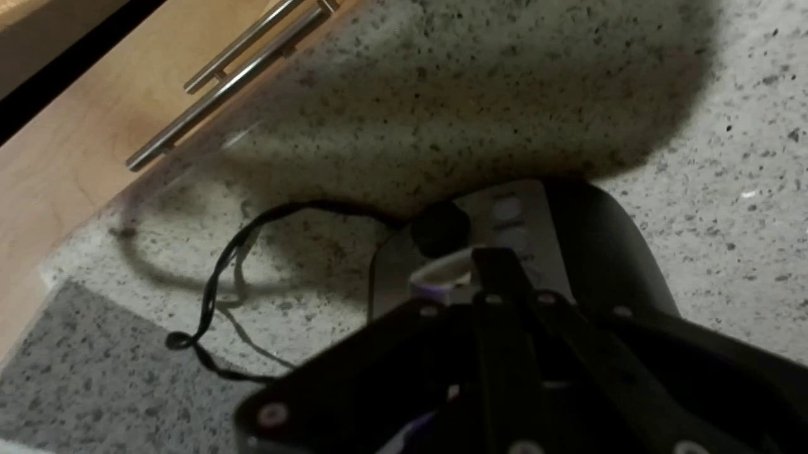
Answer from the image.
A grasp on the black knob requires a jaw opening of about 1.1 inches.
